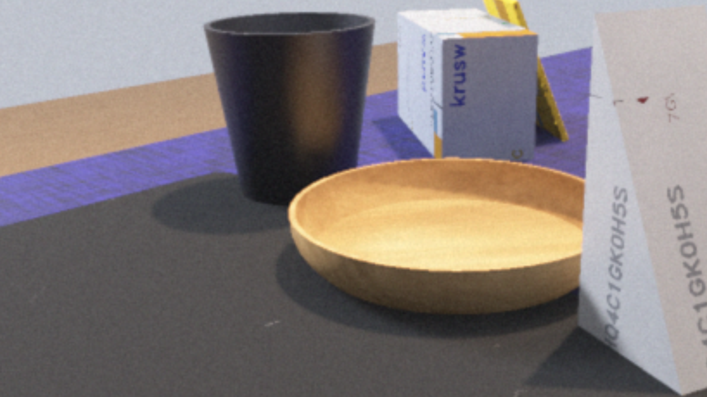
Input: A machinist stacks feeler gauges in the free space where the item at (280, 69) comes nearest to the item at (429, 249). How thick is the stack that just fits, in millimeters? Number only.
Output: 19
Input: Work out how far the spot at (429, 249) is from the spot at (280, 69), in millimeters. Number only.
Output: 112
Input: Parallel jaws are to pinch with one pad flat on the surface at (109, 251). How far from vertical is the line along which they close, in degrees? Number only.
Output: 0
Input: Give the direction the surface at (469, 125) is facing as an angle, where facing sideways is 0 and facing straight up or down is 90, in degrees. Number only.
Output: 0
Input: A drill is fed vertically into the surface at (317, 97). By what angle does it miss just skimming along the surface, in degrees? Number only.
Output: 8
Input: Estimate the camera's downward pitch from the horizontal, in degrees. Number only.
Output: 19
